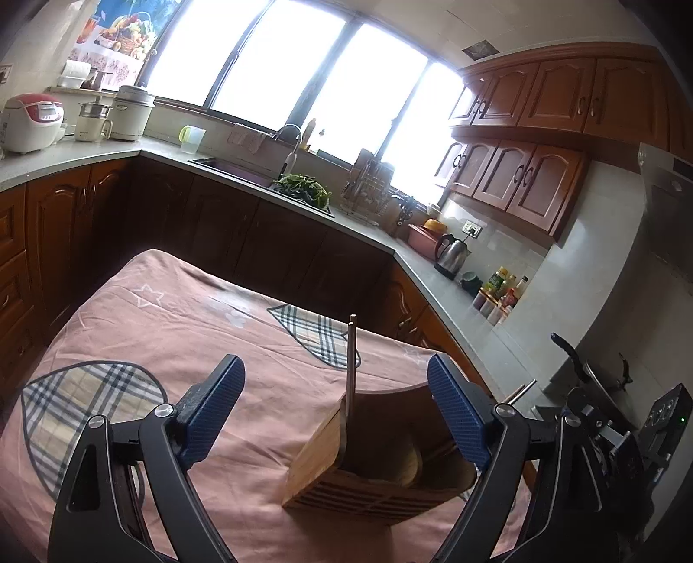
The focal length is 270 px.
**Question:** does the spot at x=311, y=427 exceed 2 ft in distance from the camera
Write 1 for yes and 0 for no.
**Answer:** 0

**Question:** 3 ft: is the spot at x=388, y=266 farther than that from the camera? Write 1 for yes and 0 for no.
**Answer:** 1

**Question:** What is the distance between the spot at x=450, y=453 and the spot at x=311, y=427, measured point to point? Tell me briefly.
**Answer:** Roughly 0.6 ft in a straight line.

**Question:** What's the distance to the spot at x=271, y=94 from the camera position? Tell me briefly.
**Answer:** 5.0 ft from the camera.

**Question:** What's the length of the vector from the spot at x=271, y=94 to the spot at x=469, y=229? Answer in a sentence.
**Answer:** My estimate is 5.5 ft.

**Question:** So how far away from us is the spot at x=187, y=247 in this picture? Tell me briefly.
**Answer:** Roughly 4.0 ft.

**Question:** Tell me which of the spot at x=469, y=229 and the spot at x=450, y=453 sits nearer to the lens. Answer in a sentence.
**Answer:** The spot at x=450, y=453 is nearer the lens.

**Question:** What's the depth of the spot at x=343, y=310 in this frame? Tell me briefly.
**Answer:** Somewhere near 4.9 ft.

